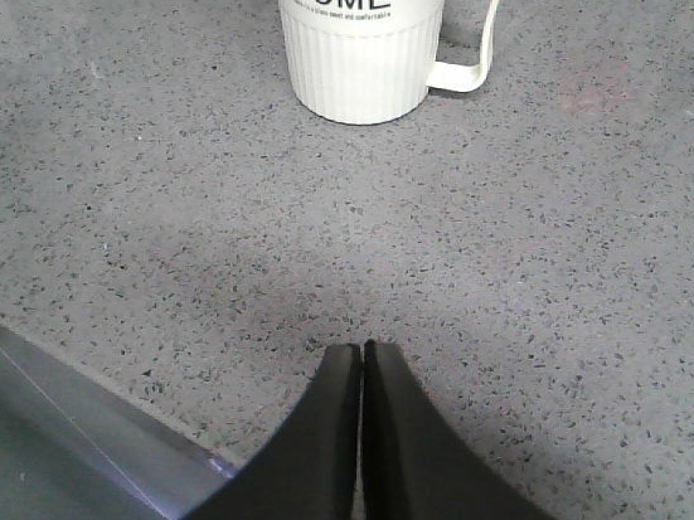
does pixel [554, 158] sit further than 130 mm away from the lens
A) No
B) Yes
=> B
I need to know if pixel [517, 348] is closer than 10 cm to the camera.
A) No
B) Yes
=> A
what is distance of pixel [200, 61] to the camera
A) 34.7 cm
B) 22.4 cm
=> A
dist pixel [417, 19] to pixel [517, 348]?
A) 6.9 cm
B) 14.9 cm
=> B
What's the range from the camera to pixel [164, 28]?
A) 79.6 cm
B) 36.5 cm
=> B
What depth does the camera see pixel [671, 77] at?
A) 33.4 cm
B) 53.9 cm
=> A
